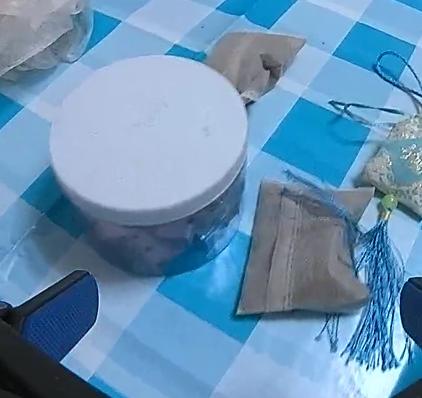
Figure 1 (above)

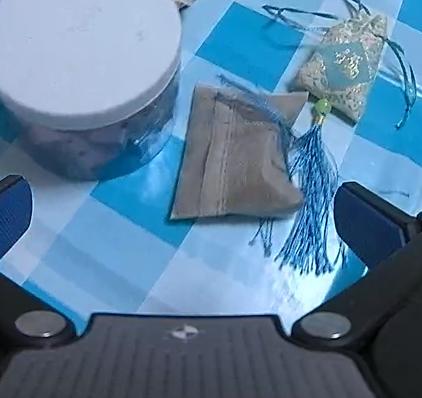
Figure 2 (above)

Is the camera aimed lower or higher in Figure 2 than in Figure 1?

lower

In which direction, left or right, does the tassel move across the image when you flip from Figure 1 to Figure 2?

left

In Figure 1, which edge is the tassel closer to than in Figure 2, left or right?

right

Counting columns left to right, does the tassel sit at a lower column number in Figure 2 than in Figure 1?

yes

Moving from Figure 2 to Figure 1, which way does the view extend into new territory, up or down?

up

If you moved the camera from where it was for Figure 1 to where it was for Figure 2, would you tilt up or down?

down

